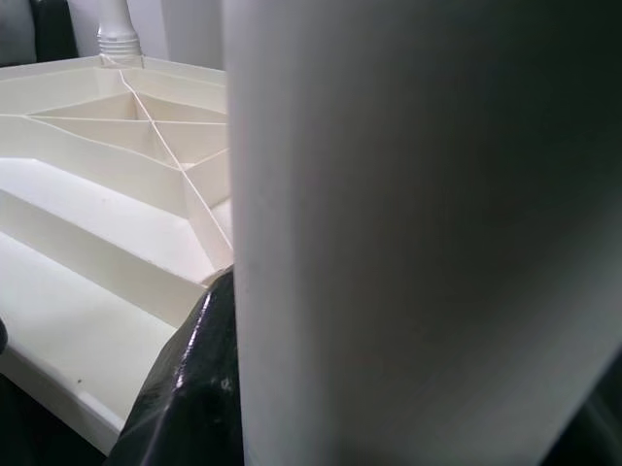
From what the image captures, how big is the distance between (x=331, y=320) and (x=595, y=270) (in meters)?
0.034

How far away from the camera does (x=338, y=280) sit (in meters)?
0.050

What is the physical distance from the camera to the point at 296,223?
0.050 metres

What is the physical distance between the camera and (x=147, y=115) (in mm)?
298

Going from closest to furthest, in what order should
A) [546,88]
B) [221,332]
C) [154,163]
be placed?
[546,88] → [221,332] → [154,163]

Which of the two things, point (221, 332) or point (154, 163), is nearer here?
point (221, 332)

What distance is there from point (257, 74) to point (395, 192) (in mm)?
23

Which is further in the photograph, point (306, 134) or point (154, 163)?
point (154, 163)

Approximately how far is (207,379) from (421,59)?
0.164 feet

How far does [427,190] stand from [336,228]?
0.037ft

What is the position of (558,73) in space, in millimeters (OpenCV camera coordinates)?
(25, -16, 39)

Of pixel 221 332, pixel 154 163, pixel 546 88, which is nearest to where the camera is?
pixel 546 88

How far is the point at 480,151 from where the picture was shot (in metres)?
0.042

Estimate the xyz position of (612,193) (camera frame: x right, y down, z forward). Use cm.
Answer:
(3.5, -0.4, 4.5)

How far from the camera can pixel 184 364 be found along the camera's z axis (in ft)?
0.189

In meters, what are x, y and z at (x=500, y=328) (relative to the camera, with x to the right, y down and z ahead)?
(0.025, 0.013, 0.051)

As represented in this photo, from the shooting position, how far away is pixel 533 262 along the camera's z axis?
48 millimetres

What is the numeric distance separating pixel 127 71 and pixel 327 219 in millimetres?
467

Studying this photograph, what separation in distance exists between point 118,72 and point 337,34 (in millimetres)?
464

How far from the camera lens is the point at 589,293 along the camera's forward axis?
2.04 inches

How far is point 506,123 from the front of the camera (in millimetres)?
41

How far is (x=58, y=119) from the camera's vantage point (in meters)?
0.268

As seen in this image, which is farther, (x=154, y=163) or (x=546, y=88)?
(x=154, y=163)
